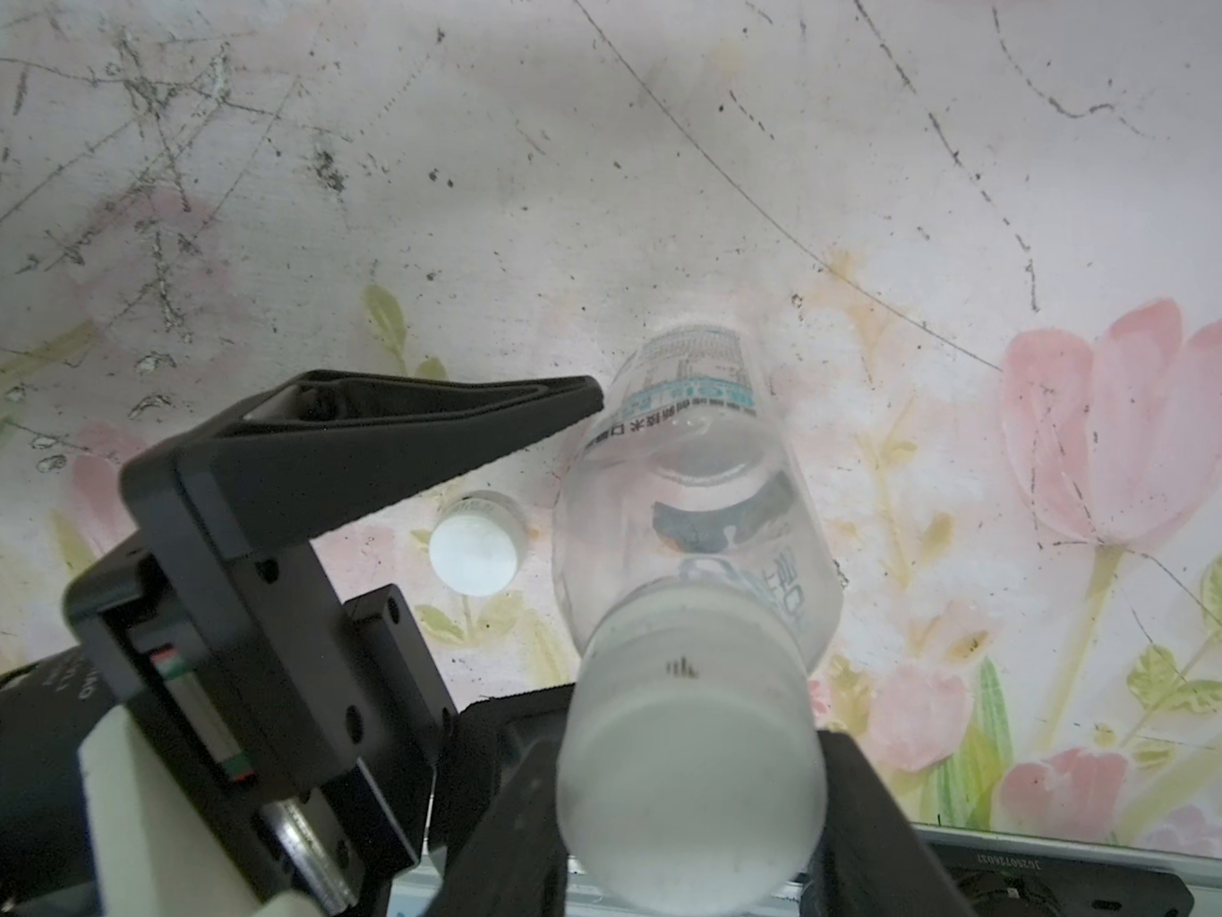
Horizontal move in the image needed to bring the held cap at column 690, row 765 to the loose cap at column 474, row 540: left.
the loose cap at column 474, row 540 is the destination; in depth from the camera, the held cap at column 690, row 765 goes farther
